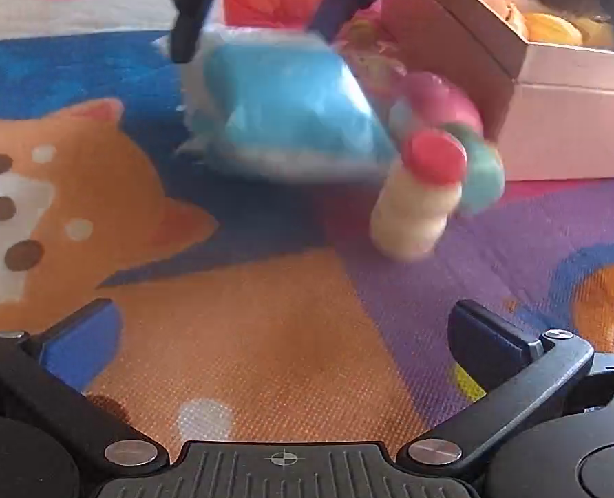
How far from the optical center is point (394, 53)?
0.318 meters

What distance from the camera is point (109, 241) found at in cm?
19.0

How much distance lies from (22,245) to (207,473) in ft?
0.525

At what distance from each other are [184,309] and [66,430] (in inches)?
4.12

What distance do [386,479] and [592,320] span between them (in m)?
0.152

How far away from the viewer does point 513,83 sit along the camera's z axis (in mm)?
191

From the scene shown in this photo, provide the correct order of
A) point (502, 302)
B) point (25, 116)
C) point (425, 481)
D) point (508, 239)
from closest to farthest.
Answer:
point (425, 481), point (502, 302), point (508, 239), point (25, 116)

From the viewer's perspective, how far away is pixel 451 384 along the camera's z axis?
158 millimetres

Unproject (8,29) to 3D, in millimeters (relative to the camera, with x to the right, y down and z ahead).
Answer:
(-189, -134, 264)

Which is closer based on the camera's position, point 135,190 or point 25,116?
point 135,190

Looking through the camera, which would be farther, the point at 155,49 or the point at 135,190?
the point at 155,49

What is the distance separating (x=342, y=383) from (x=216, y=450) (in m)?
0.095

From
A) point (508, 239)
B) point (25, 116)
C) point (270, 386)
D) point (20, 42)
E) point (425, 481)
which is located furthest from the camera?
point (20, 42)

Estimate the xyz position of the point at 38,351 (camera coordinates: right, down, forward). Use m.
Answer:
(-0.055, 0.023, 0.095)

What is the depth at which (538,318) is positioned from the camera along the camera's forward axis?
17.7 cm

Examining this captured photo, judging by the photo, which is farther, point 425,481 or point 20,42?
point 20,42

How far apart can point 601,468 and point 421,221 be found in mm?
119

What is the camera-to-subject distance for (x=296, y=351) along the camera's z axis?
0.164 m

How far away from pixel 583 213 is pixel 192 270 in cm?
17.7

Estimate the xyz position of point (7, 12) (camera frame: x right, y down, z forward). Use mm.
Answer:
(-192, -146, 263)

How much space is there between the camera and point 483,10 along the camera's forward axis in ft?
0.683

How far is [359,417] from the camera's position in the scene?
150 millimetres

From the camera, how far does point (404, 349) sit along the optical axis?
0.549ft
